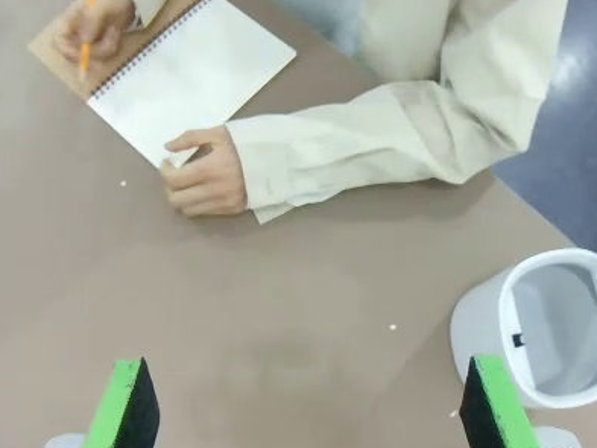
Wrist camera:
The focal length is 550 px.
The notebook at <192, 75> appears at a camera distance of six hundred eleven millimetres.
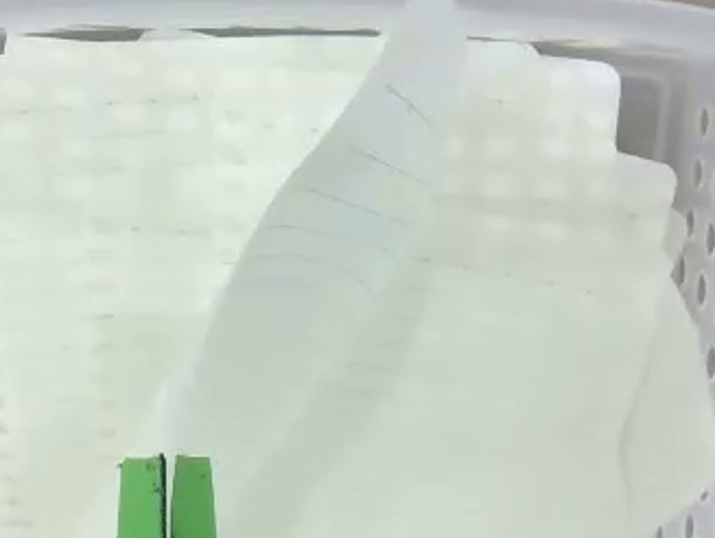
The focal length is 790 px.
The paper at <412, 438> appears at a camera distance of one hundred ninety-two millimetres.
